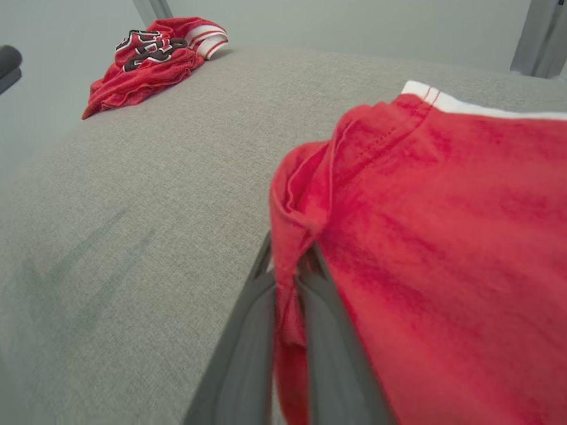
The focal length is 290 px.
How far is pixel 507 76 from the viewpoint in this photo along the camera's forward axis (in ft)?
0.901

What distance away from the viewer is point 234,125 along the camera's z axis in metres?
0.297

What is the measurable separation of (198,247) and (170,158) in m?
0.121

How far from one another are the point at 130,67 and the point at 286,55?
21.8 cm

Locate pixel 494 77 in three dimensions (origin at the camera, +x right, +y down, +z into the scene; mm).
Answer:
(204, -130, 276)

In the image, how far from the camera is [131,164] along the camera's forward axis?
0.982 feet

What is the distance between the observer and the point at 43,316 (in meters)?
0.219

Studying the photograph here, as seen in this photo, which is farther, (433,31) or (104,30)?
(104,30)

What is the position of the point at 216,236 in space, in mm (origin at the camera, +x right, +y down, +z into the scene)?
(-49, 18, 211)

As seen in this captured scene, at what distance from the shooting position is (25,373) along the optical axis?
0.199m

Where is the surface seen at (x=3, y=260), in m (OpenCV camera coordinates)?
(-0.278, 0.047, 0.275)

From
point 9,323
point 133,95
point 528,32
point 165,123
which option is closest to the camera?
point 9,323

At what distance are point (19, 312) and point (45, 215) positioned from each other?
10.2 centimetres

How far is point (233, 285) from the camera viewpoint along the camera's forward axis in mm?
184

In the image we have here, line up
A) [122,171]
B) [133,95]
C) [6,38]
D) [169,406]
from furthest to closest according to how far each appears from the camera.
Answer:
1. [6,38]
2. [133,95]
3. [122,171]
4. [169,406]

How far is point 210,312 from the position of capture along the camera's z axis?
0.583 ft

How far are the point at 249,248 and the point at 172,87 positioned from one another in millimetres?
327

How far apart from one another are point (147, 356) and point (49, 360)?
0.086 meters

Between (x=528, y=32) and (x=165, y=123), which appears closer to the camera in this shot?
(x=165, y=123)

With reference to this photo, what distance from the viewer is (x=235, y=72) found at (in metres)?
0.394

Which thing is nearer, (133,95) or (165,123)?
(165,123)

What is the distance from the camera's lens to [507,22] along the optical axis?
461mm

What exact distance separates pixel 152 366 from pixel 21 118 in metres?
0.864
